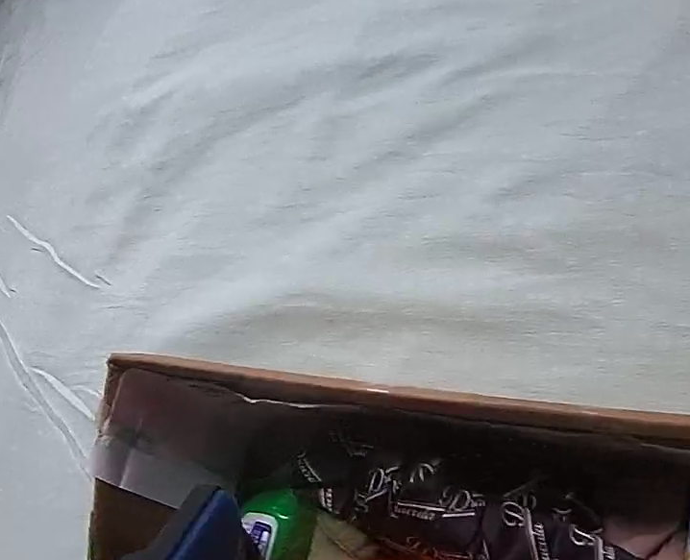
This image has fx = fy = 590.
Distance of point (290, 274) from the lens in centimeters?

29.1

Point (41, 104) is how far from the camera in centimeters?

46.0

How far off is point (183, 198) from whoever took this picture in centimeters?

33.9

Please compare point (117, 267) and point (504, 79) and say which is nearer to the camera.

point (504, 79)

Need to know the nearer one: point (483, 363) or point (110, 220).

point (483, 363)

How long would a straight line from point (483, 363) to point (183, 198) be in centimeters?

20.2

Tell me the distance between point (110, 220) and point (117, 267). In centimeters, please.

3.7

Quick check: how far is point (41, 104) from point (290, 274) in centimeters?

33.7

